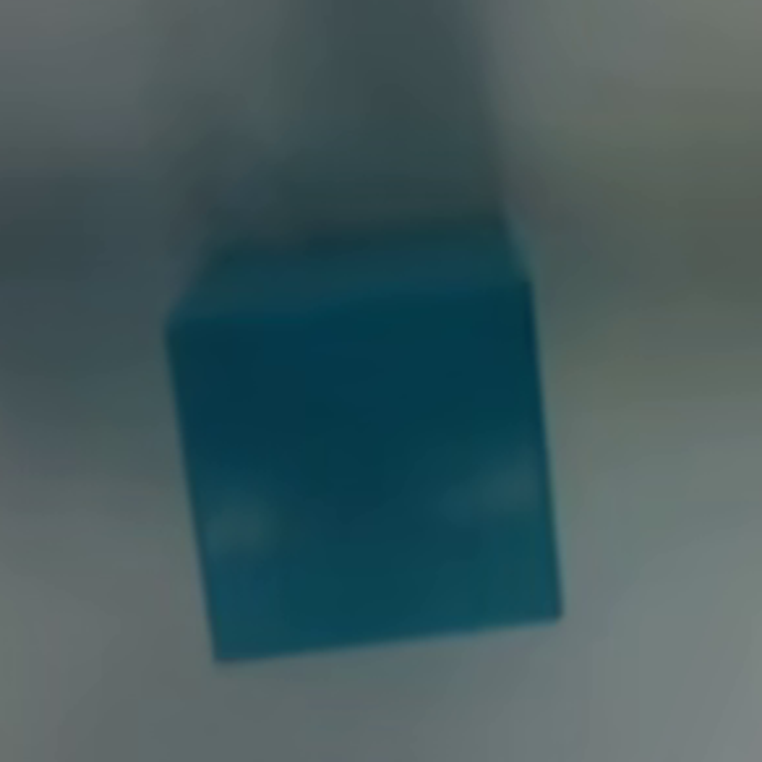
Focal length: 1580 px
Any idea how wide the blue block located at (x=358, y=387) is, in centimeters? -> approximately 3.9 cm
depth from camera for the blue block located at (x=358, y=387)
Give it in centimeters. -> approximately 17.2 cm
